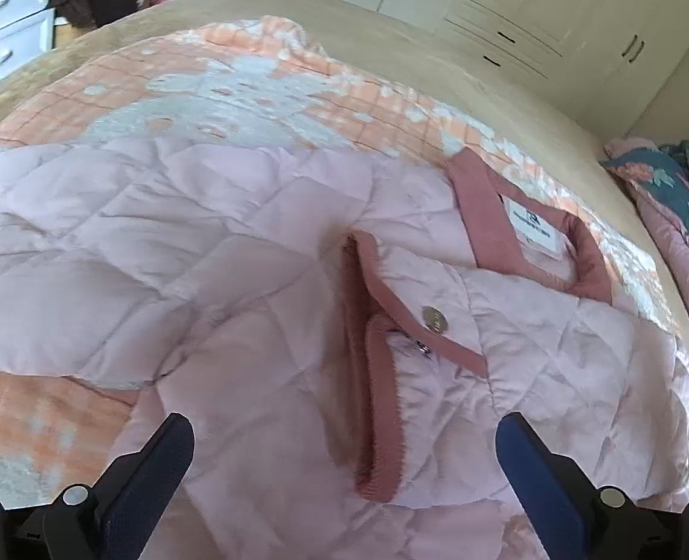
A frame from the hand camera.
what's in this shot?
A pale pink quilted jacket with one sleeve folded over lies on an orange-and-white blanket on a bed, with cabinets behind and two gripper fingers in front.

Estimate depth: the spot at 324,463. Round it. Write numbers in words.
Fifteen centimetres

How much farther from the viewer is the dusty-pink collar near 488,215 than the round metal snap button near 434,318? Round it. Write numbers in words.
Thirteen centimetres

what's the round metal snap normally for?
It's used to fasten a garment closed.

The bed near 363,40 farther than the white label near 535,228 by? Round it. Write numbers in words.
Thirty-seven centimetres

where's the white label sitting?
inside the collar

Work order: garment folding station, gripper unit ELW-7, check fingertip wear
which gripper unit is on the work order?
The work order lists unit ELW-7.

Compare the spot at 173,305 with the pale pink quilted jacket near 235,269: which one is closer to the camera?
The spot at 173,305

